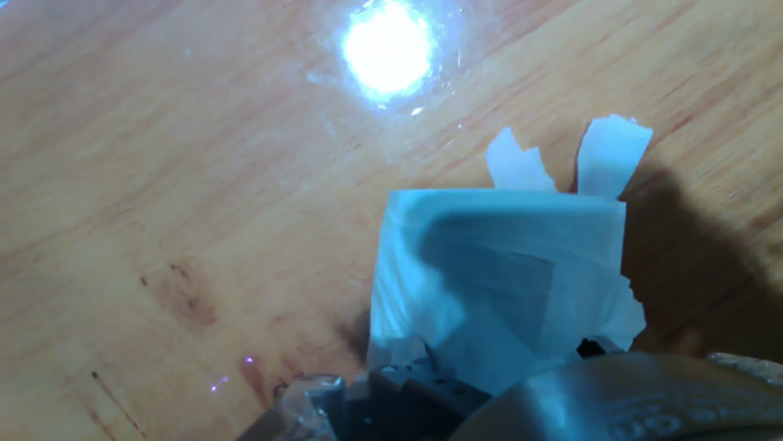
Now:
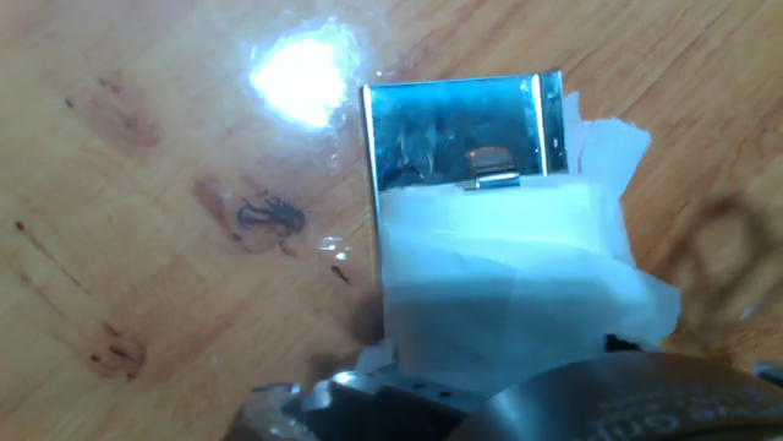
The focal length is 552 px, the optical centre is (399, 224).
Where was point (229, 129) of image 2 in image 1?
[276, 318]
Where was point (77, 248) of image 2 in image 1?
[139, 399]
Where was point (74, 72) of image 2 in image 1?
[150, 257]
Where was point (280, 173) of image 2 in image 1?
[316, 360]
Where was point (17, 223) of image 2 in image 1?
[93, 373]
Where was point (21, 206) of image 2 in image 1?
[97, 360]
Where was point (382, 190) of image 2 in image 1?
hidden
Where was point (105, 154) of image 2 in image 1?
[170, 327]
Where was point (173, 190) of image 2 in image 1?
[222, 363]
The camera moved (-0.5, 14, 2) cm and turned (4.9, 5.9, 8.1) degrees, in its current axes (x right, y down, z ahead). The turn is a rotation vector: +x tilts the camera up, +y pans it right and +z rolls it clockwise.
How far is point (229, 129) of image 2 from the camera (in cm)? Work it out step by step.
Same point in image 1: (276, 318)
Lens distortion: small
Corrected for the turn = (276, 318) rotated by (-4.9, -5.9, -8.1) degrees = (231, 392)
Parallax in y = 392 - 129 = 263 px
Pixels from centre = 392 - 224 = 168 px
Depth = (focal length * move down - pixels from centre * move ahead) / parallax = (552 * 14 - 168 * 2) / 263 = (7728 - 336) / 263 = 7392 / 263 = 28.1 cm
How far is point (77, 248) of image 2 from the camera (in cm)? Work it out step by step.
Same point in image 1: (139, 399)
Lens distortion: small
Corrected for the turn = (139, 399) rotated by (-4.9, -5.9, -8.1) degrees = (89, 507)
Parallax in y = 507 - 248 = 259 px
Pixels from centre = 507 - 224 = 283 px
Depth = (focal length * move down - pixels from centre * move ahead) / parallax = (552 * 14 - 283 * 2) / 259 = (7728 - 566) / 259 = 7162 / 259 = 27.7 cm
